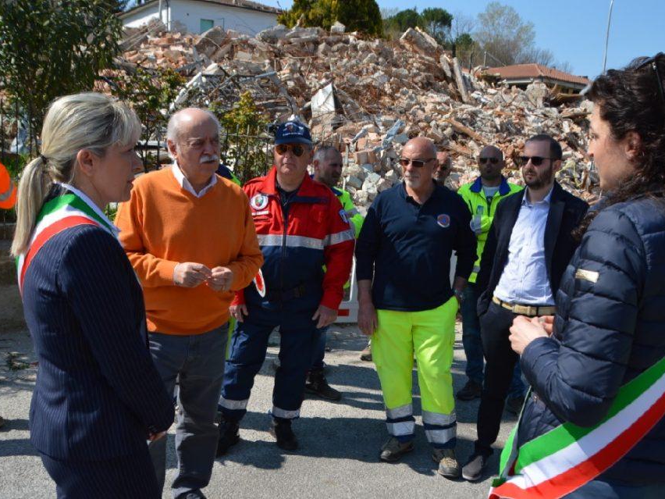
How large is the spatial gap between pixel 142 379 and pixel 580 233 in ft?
4.82

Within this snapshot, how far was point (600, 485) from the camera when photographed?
5.37ft

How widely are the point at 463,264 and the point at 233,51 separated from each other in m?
14.2

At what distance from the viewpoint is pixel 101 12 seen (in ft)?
20.7

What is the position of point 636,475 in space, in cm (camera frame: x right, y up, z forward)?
(86, -64, 159)

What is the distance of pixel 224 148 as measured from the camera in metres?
7.35

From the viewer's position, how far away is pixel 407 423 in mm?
3907

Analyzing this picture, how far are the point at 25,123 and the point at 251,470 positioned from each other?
16.4 feet

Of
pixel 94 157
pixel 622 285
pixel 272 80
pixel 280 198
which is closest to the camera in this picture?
pixel 622 285

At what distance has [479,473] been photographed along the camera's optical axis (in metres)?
3.71

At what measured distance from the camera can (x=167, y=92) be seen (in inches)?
315

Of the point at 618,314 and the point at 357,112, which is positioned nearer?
the point at 618,314

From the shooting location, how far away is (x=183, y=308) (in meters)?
3.01

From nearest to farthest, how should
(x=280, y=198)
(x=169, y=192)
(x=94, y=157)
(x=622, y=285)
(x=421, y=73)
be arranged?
1. (x=622, y=285)
2. (x=94, y=157)
3. (x=169, y=192)
4. (x=280, y=198)
5. (x=421, y=73)

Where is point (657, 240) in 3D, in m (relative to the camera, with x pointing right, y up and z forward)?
(0.87, 0.02, 1.50)

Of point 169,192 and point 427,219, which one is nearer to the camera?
point 169,192

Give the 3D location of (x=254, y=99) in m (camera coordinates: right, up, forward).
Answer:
(-1.77, 3.42, 13.05)

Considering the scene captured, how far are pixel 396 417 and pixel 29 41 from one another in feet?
17.2

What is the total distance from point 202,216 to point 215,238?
0.44 feet

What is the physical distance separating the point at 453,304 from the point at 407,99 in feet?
42.0

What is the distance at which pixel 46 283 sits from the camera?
1619 mm

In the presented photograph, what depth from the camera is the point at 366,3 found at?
22599mm

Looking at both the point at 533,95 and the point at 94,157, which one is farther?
the point at 533,95
